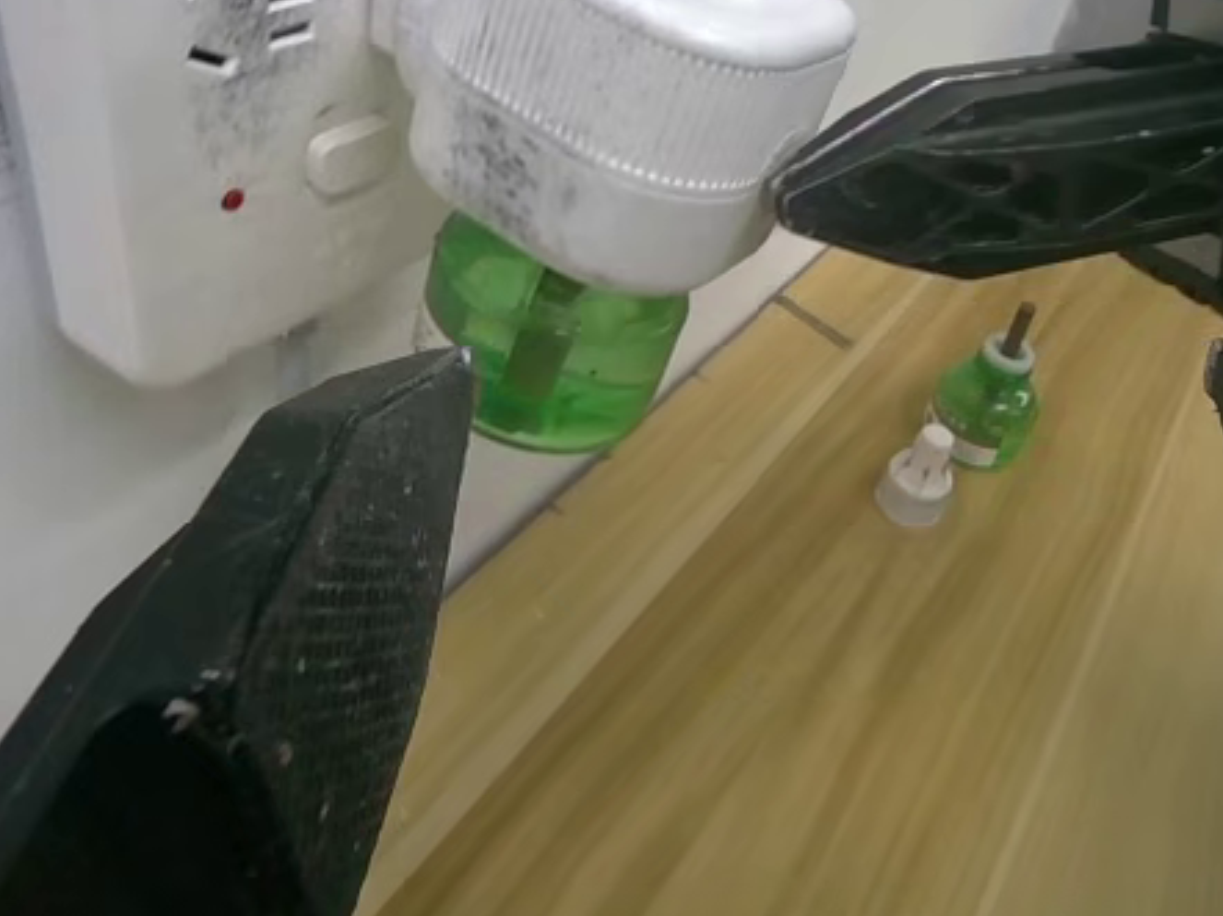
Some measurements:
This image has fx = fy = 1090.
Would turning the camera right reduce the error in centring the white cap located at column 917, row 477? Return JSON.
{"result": "yes"}

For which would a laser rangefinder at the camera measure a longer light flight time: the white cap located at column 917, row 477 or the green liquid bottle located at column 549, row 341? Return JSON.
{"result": "the white cap"}

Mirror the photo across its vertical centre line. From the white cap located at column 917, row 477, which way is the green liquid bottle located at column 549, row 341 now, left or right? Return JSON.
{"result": "right"}

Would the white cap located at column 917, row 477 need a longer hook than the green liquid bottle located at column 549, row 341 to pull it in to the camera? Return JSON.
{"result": "yes"}

